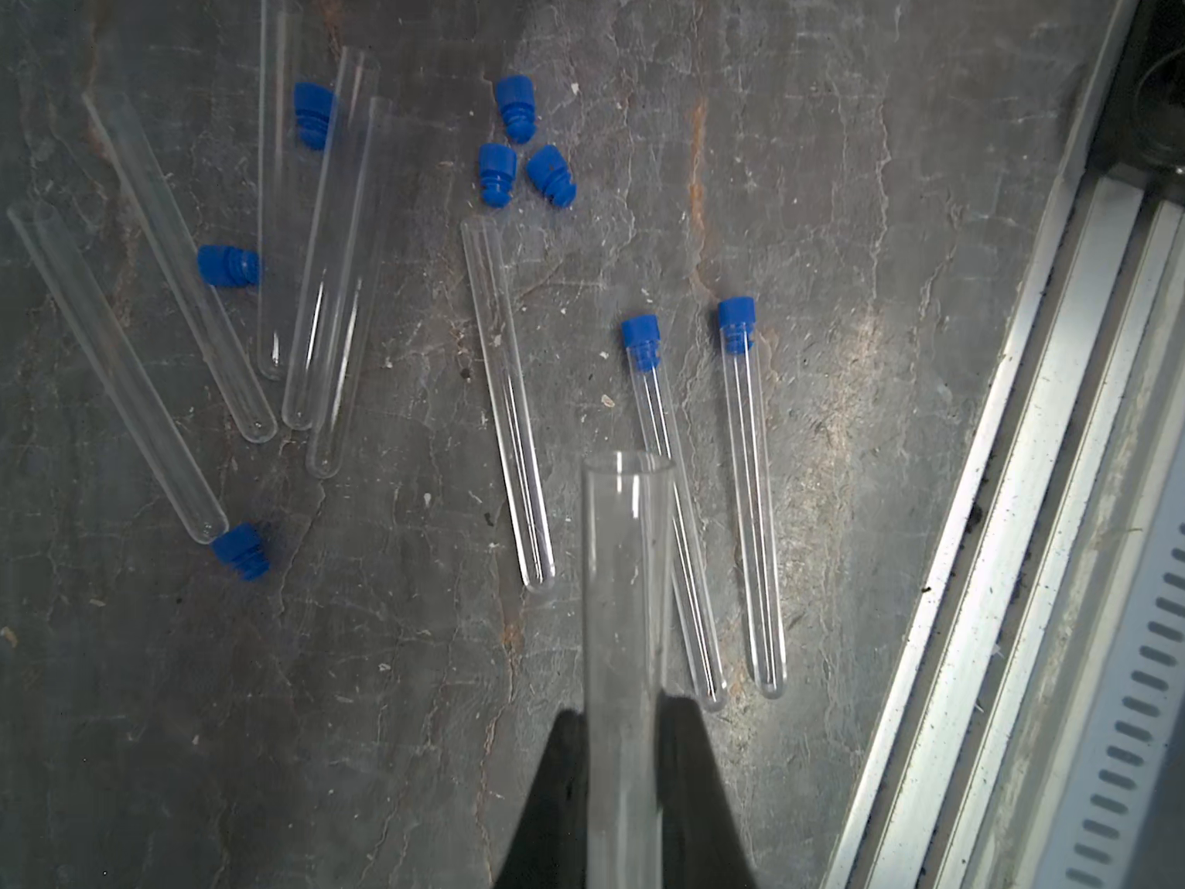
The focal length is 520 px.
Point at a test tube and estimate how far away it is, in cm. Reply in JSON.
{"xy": [640, 330], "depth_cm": 21.7}
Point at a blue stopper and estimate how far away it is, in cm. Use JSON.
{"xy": [512, 91], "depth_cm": 21.9}
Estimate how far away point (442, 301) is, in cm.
22.6
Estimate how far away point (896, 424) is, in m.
0.230
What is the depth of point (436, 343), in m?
0.226
